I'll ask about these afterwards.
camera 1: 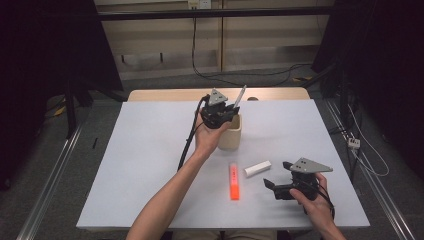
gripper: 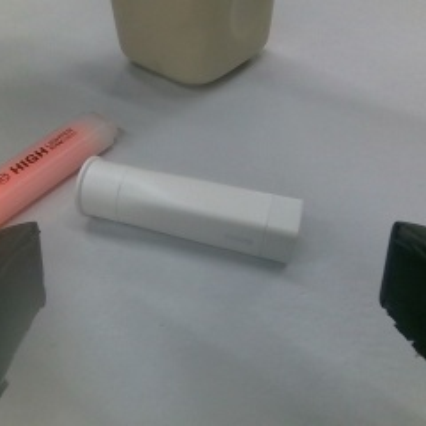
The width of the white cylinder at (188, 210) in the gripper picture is 1 in.
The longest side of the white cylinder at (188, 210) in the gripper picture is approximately 3 in.
